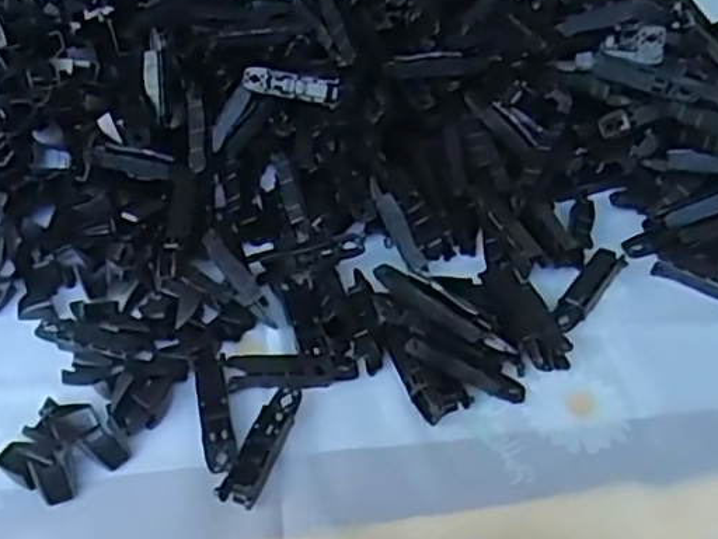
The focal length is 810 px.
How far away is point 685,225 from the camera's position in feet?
1.53

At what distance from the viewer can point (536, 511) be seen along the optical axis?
36.8 centimetres

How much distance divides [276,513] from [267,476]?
1.7cm

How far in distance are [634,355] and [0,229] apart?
0.36 m

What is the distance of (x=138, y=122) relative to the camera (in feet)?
1.61

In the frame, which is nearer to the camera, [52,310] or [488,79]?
[52,310]

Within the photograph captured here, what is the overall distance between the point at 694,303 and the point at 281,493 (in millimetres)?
251

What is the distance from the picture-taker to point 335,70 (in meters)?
0.51

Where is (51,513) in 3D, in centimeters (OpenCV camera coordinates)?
(-13.7, 10.8, 35.4)

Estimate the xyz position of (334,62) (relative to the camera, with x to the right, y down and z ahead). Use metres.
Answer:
(-0.016, -0.130, 0.507)

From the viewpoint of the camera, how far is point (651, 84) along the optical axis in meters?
0.49

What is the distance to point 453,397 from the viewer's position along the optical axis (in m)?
0.40

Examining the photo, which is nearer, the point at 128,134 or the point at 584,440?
the point at 584,440

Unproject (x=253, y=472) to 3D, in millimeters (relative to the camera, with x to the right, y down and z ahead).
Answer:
(-48, 91, 363)

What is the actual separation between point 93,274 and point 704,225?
0.35 metres

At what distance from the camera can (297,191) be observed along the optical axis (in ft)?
1.57

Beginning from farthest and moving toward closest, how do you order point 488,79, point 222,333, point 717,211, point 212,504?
point 488,79, point 717,211, point 222,333, point 212,504

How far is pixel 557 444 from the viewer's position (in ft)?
1.28

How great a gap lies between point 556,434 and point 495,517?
5.4 centimetres

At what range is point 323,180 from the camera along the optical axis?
0.49 meters

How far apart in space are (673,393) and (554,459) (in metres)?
0.07

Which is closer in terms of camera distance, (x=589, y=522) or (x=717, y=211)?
(x=589, y=522)

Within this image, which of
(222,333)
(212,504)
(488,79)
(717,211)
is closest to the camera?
(212,504)
